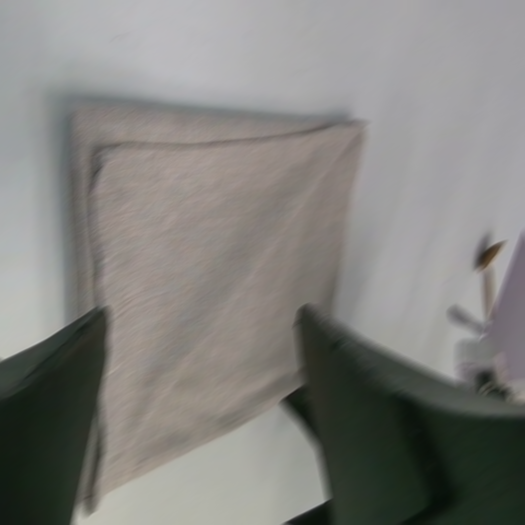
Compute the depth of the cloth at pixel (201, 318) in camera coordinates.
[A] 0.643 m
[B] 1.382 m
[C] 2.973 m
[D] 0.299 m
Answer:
D
